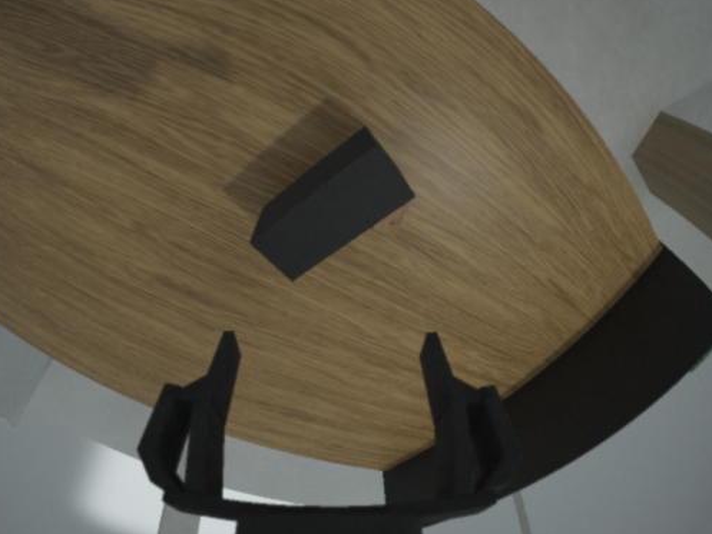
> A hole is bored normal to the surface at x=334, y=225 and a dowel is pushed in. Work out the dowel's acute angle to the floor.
90 deg.
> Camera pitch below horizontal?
54 deg.
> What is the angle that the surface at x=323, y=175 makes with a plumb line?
1 deg.
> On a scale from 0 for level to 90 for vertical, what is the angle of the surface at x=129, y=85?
0 deg.
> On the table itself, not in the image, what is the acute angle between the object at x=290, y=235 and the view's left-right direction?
37 deg.
